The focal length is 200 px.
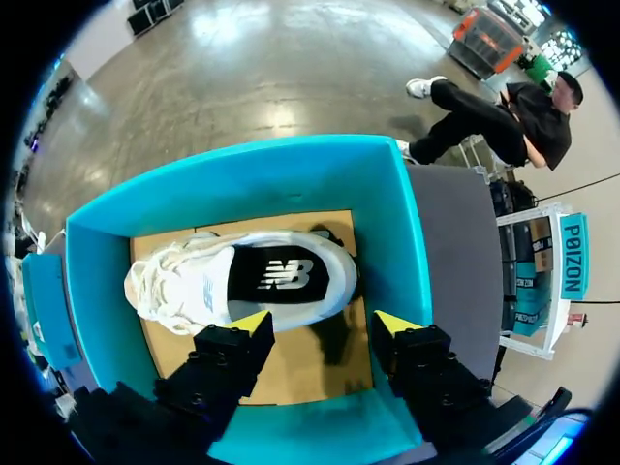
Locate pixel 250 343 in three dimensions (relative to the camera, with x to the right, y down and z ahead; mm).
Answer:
(-34, 48, 80)

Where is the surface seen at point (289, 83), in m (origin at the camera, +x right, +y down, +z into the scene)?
(-0.251, -1.124, 1.159)

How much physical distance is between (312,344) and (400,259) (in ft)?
0.554

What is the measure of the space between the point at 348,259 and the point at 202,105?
1.624 meters

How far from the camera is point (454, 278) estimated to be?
283 mm

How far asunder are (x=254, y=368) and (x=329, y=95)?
153.5 centimetres

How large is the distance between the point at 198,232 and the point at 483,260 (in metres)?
0.475

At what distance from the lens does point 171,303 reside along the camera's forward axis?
12.9cm

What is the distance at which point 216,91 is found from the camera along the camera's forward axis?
1087mm

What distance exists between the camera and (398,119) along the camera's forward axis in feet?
4.017

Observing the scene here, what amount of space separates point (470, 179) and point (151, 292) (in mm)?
506

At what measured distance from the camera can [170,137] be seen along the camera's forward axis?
1.006 metres

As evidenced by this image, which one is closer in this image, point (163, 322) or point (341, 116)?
point (163, 322)

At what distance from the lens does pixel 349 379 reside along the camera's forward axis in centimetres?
23.8

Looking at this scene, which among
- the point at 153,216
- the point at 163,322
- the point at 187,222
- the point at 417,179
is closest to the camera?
the point at 163,322

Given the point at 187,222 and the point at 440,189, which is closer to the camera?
the point at 187,222

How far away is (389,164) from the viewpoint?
13.8 centimetres

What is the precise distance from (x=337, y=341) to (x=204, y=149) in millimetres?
1291

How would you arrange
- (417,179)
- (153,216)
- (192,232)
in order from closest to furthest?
1. (153,216)
2. (192,232)
3. (417,179)

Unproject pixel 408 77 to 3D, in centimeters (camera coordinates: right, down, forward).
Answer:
(78.4, -149.4, 132.8)

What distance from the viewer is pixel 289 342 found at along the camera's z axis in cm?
23.6

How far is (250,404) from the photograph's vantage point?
216 mm

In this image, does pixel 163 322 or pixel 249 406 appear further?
pixel 249 406
